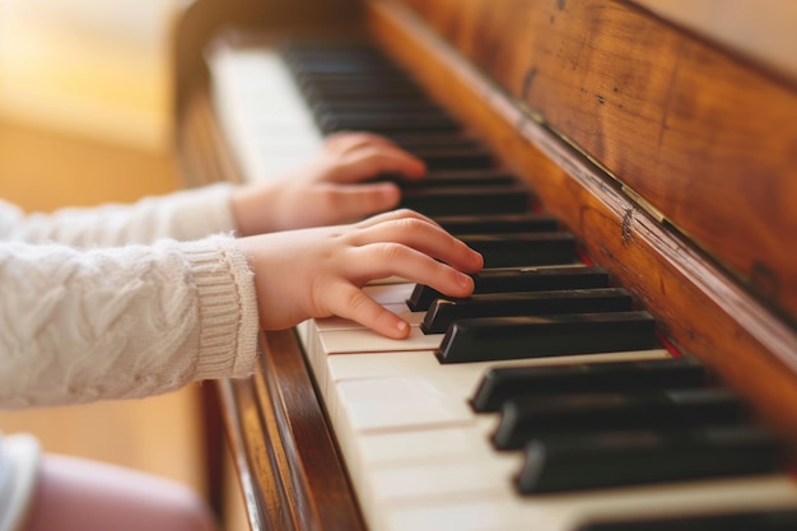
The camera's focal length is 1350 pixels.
How far from the camera would you say the sweater cuff located at (224, 308) is?
(A) 58 cm
(B) 36 cm
Answer: (A) 58 cm
Is the black piano key located at (647, 459) less than 21 cm from the camera?
(A) Yes
(B) No
Answer: (B) No
How far is it from the black piano key located at (647, 459) over to the sweater cuff located at (224, 308)?
(A) 51 cm
(B) 20 cm
(C) 32 cm
Answer: (B) 20 cm
